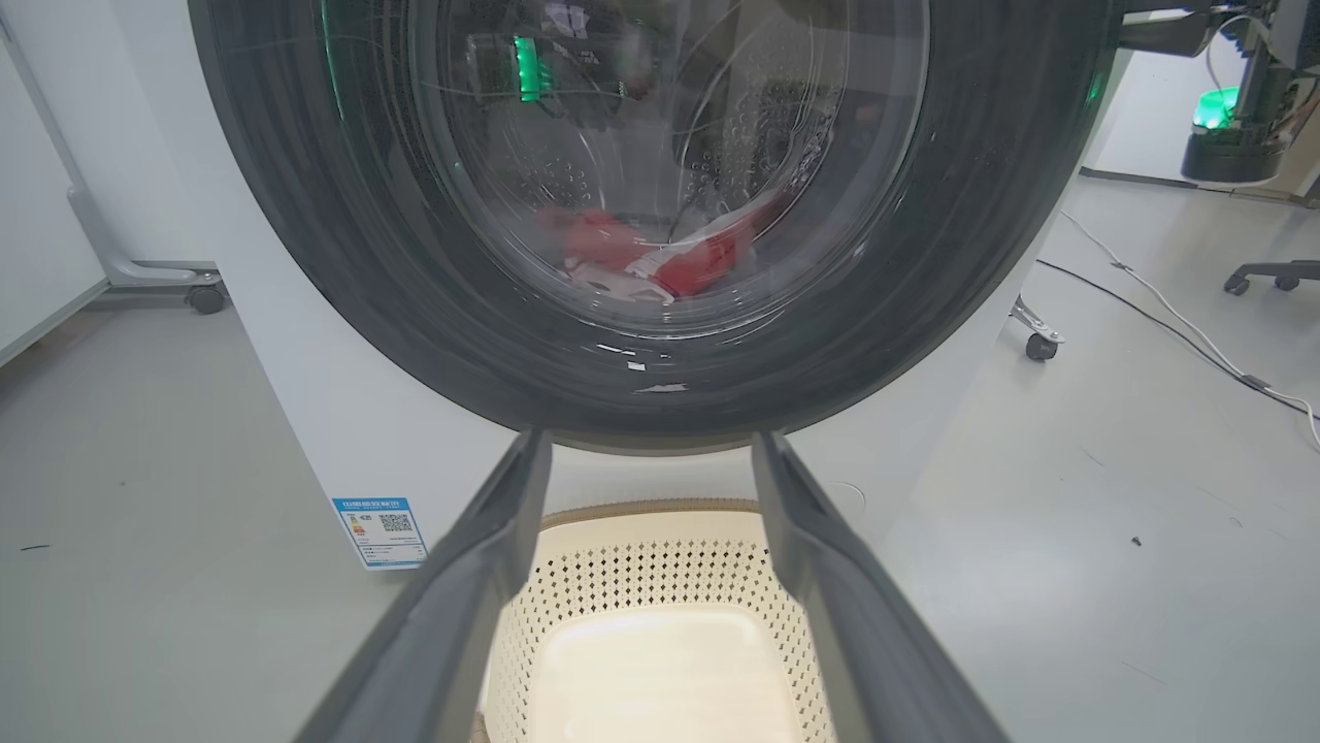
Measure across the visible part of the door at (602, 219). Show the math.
Actual size ≈ 41.5 cm
Edges: (267, 219), (1046, 219)
Size in pixels = 1046 − 267 = 779 px
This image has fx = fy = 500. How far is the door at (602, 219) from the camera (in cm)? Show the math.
Distance from the camera = focal length × actual size ÷ size in pixels = 500 × 41.5 ÷ 779 = 26.6 cm
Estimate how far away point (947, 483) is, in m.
0.65
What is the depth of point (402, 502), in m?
0.41
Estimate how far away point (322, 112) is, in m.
0.23
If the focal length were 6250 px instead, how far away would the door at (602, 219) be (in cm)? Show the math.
Distance from the camera = focal length × actual size ÷ size in pixels = 6250 × 41.5 ÷ 779 = 333.0 cm
